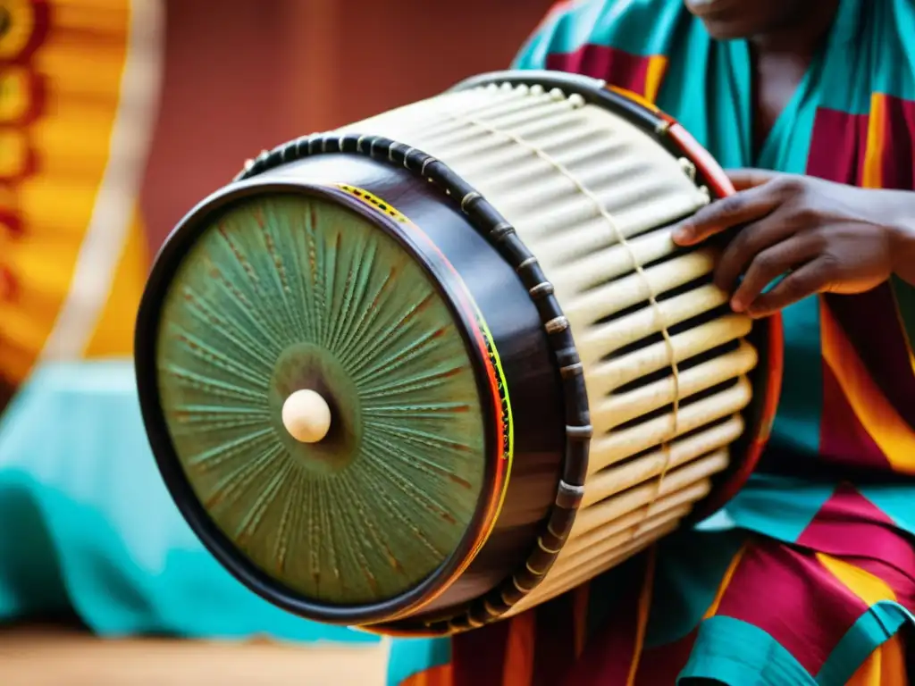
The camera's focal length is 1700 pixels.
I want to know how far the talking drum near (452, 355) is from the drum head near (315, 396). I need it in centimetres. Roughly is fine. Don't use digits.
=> ten centimetres
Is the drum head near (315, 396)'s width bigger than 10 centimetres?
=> yes
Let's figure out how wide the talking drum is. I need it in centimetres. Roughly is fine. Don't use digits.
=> thirty-five centimetres
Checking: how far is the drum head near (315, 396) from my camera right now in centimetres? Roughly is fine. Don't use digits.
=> one hundred thirteen centimetres
